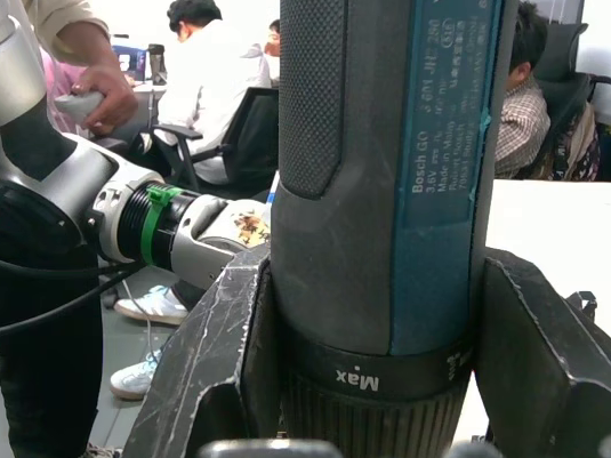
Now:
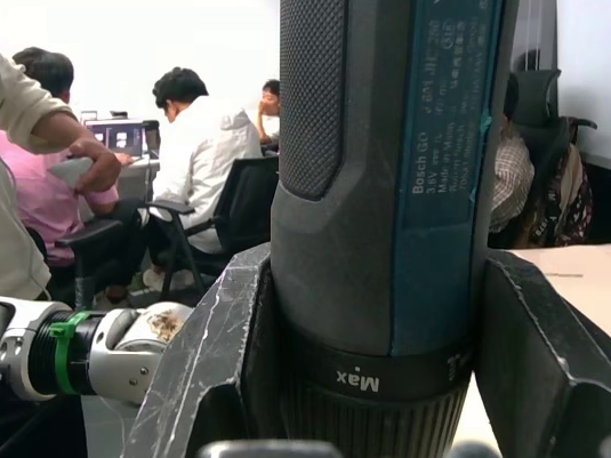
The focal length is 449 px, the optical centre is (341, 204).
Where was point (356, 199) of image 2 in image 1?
moved
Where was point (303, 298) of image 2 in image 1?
on the gripper
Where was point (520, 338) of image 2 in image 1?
on the gripper
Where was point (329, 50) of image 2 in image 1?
on the gripper
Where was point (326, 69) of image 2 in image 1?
on the gripper
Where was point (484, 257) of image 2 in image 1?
on the gripper
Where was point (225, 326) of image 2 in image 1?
on the gripper
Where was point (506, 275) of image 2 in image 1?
on the gripper
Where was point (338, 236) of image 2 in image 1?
moved
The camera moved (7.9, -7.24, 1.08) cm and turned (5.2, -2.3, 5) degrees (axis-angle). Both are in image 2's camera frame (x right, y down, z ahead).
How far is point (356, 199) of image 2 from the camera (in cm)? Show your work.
Match in image 1: it moved, so can't triangulate
Depth ≈ 6.3 cm
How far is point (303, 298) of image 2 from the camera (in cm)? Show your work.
Match in image 1: it moves with the camera, so can't triangulate
Depth ≈ 7.2 cm
